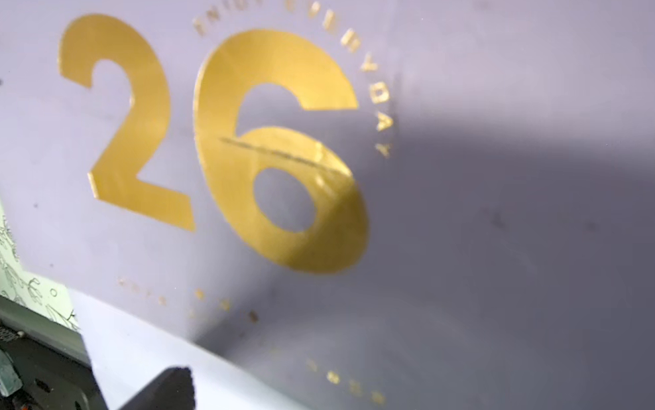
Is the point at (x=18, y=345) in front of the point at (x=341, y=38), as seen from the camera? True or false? False
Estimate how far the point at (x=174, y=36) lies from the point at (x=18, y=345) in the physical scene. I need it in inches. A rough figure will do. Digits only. 12
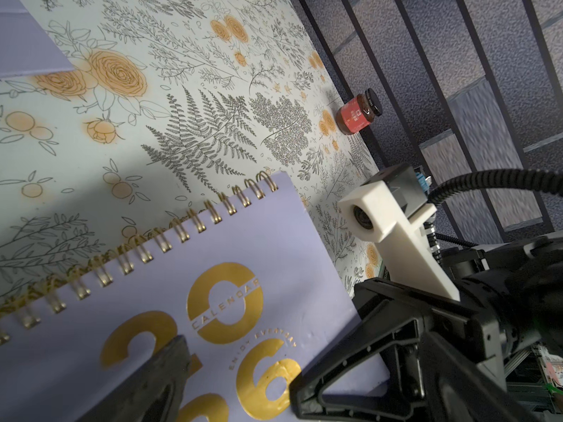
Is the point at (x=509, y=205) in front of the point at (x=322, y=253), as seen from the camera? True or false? False
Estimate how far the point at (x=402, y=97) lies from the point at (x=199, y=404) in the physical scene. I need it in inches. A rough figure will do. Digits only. 26
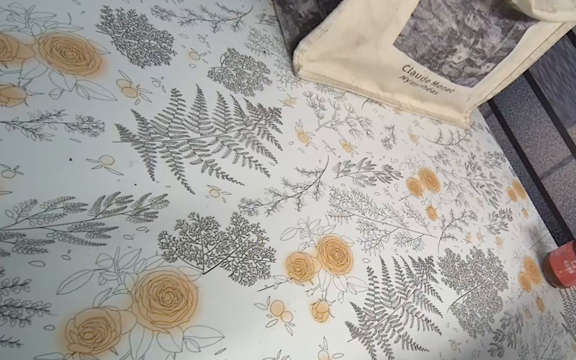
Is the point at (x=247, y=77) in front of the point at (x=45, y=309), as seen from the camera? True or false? False
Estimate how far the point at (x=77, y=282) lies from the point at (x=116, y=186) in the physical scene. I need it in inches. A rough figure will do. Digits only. 3
